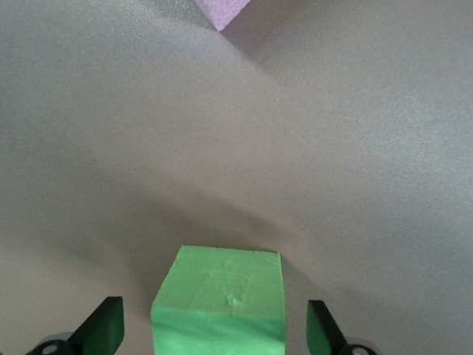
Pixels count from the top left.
What is the up/down distance the TCP must travel in the tool frame to align with the green block at [217, 314]? 1.5 cm up
Need the left-right offset of the green block at [217, 314] wrt the fingertips. 0.3 cm to the right
How far does the pink block at [217, 12] sit to either side of the jaws? 0.2 cm to the right
Estimate the distance between the camera and the green block at [217, 314]. 13.3 cm
